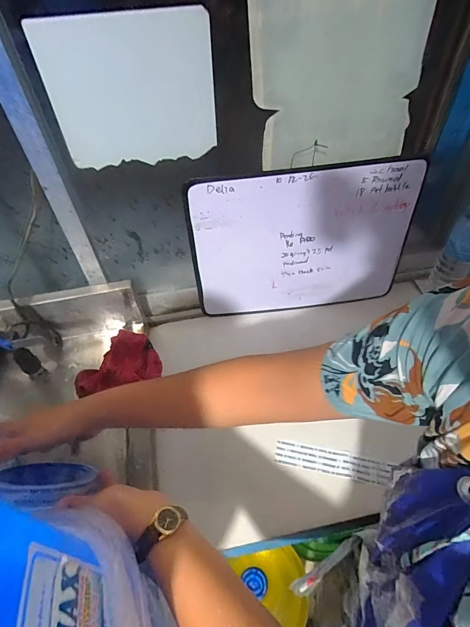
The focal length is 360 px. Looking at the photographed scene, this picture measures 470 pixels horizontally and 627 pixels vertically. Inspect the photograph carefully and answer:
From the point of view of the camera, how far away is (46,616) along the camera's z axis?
0.186 metres

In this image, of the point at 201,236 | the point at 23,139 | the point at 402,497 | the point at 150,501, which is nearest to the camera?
the point at 402,497

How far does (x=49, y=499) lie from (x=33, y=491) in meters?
0.019

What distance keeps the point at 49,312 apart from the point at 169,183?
1.007 ft

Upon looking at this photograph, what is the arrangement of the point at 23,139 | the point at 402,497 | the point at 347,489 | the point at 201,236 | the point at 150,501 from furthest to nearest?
1. the point at 201,236
2. the point at 347,489
3. the point at 23,139
4. the point at 150,501
5. the point at 402,497

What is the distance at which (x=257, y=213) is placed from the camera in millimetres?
593

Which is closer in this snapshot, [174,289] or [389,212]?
[389,212]

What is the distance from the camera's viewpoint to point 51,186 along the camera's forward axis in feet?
1.664

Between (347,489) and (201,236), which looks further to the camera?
(201,236)

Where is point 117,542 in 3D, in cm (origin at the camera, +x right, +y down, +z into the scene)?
(-9.7, 18.9, 29.6)

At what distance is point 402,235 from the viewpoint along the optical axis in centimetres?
66.3

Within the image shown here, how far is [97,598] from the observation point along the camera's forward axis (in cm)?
24.0

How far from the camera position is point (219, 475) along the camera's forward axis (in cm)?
54.2

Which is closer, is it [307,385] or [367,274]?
[307,385]

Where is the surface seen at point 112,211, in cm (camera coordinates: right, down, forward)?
(-19.1, -15.9, 56.0)

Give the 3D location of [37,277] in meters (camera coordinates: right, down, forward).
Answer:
(-0.367, -0.067, 0.669)

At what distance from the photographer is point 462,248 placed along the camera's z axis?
67.5 centimetres

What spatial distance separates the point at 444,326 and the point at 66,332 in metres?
0.624

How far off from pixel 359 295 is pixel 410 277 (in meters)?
0.138

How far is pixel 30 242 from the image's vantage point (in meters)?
0.623

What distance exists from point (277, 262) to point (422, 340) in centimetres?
42.5

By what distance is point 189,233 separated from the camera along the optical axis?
2.022 feet

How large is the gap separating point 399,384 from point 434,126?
81.0 centimetres
